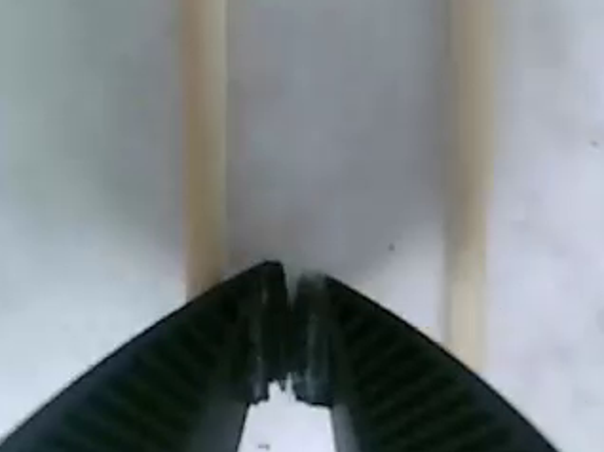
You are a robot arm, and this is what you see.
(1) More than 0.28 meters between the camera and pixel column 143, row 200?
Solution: No
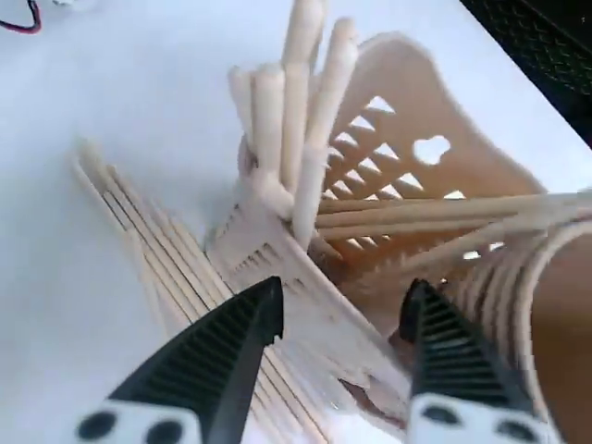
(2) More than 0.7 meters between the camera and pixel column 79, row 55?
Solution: No
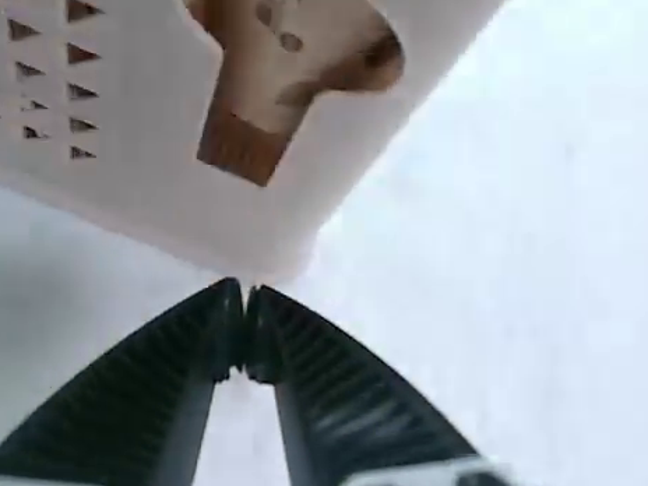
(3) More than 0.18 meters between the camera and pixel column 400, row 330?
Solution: Yes
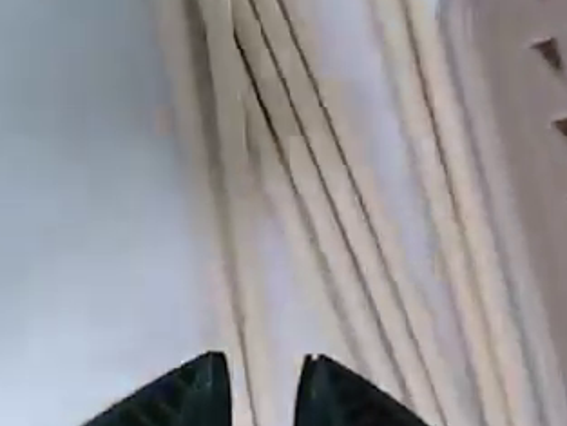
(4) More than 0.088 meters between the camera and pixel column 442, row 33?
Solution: Yes
